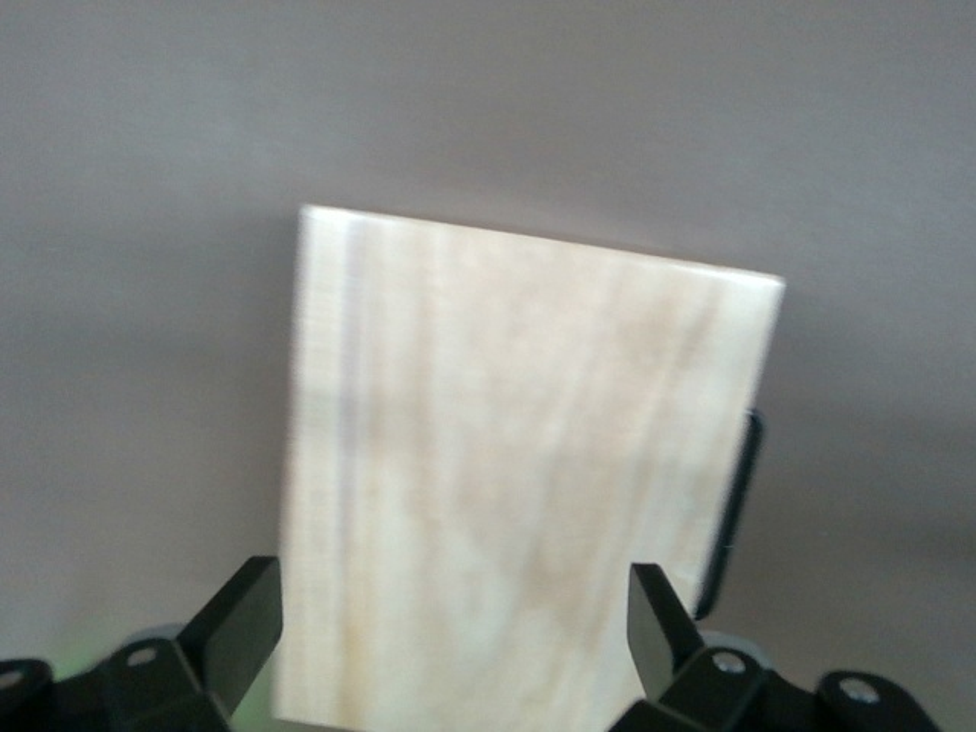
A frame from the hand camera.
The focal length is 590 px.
- From where this photo was taken, how far away is the box at column 519, row 488? Report lengths in cm.
- 35.1 cm
- left or right of the gripper, the box at column 519, row 488?
- Right
